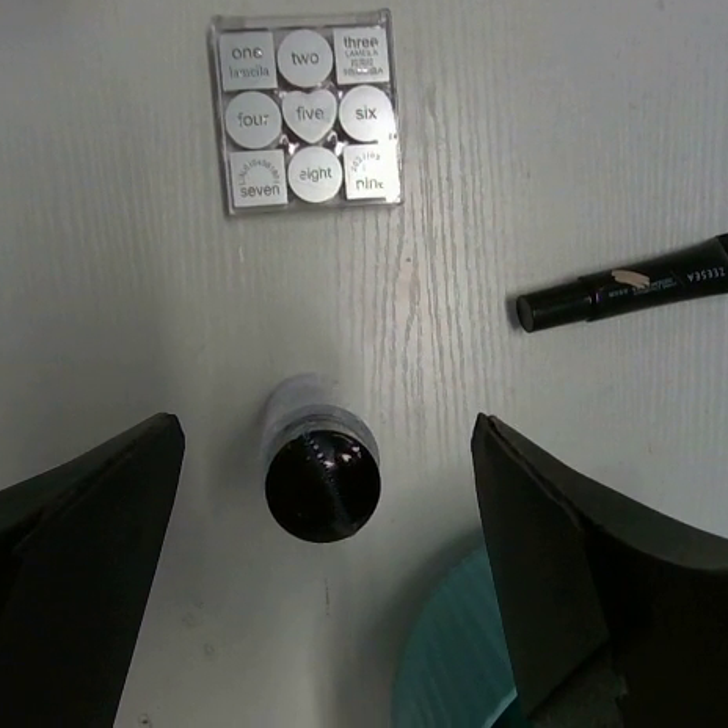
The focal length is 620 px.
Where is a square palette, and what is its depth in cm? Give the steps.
Position in the image: (308, 112)
Endpoints: (300, 17), (312, 208)
Size in pixels = √((312 − 300)² + (208 − 17)²) = 191 px
Physical size ≈ 7.2 cm
Distance = focal length × physical size / size in pixels = 620 × 7.2 / 191 = 23.4 cm
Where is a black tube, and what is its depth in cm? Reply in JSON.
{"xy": [644, 283], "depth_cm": 23.3}
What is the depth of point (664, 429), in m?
0.259
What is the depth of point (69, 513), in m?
0.091
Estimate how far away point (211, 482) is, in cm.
24.0
